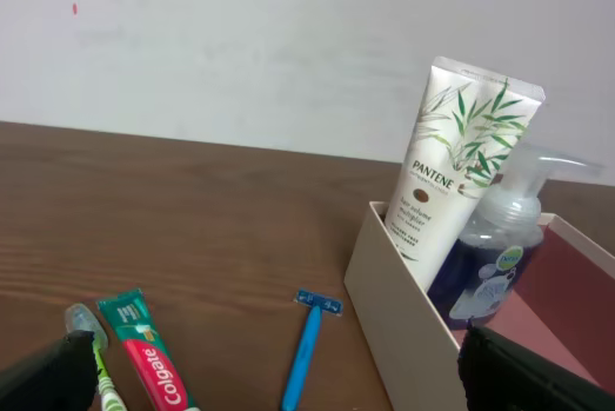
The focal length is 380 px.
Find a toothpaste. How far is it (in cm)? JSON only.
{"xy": [125, 312], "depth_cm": 28.5}
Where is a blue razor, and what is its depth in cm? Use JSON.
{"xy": [321, 304], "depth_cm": 33.4}
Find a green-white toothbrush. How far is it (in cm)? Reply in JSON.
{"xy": [81, 319], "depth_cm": 26.1}
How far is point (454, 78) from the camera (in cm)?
24.2
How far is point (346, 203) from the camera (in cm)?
50.5
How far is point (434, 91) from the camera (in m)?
0.252
